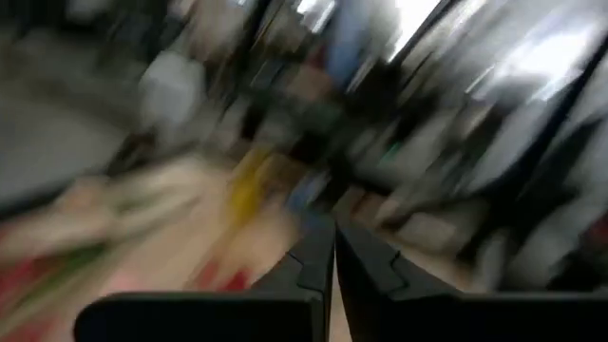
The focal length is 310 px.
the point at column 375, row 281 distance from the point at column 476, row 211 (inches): 30.5
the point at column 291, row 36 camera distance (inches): 42.3
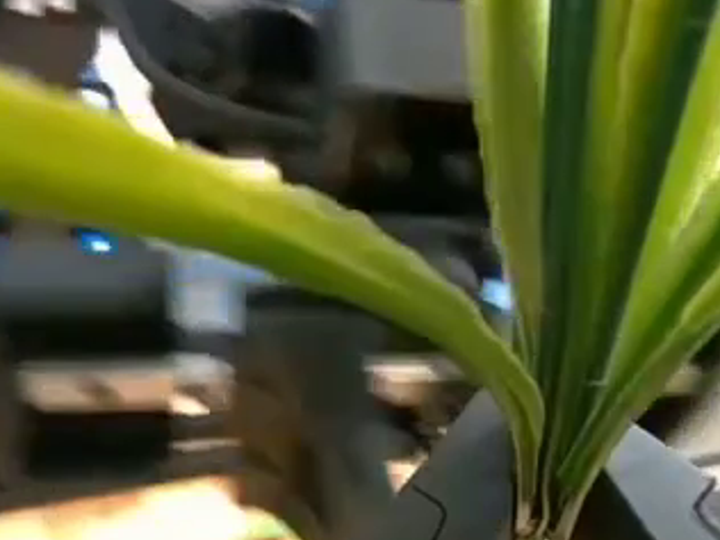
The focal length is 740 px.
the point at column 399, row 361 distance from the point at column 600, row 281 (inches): 4.4
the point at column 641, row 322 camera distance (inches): 3.1
